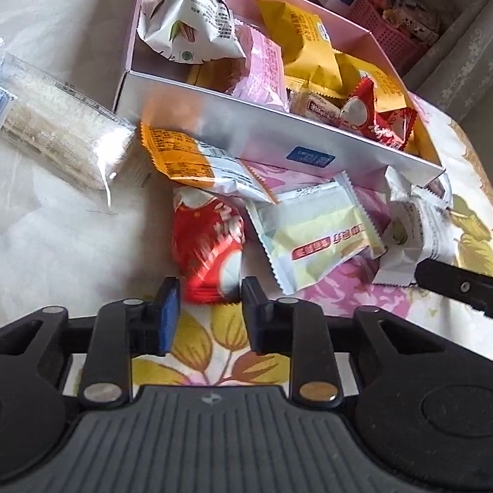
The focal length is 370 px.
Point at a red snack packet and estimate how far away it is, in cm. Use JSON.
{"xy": [208, 238], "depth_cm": 15.2}
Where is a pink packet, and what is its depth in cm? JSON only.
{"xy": [260, 84], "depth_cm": 22.3}
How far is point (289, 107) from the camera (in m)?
0.26
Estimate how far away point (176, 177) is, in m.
0.16
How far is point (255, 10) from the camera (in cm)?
32.9
